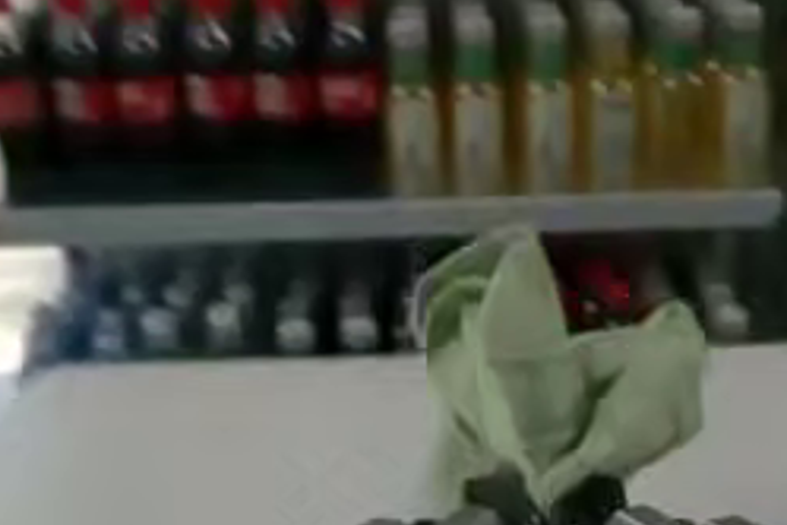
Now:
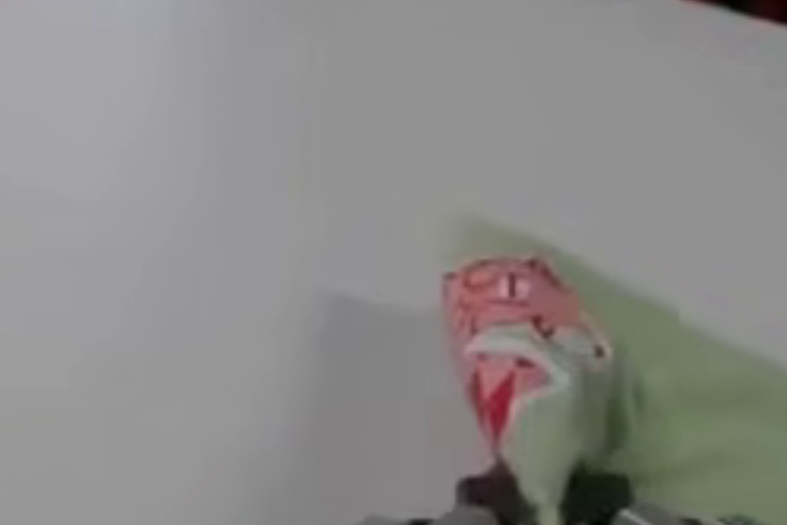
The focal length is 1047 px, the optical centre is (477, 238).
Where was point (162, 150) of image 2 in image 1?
out of view
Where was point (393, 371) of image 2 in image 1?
out of view
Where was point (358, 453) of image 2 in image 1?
out of view
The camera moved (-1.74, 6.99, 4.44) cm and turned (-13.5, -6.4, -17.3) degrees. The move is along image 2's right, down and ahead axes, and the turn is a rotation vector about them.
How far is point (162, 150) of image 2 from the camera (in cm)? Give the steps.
In image 1: out of view, so can't triangulate
Depth ~ 35.8 cm
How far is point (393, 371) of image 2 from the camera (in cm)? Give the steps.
In image 1: out of view, so can't triangulate
Depth ~ 29.2 cm
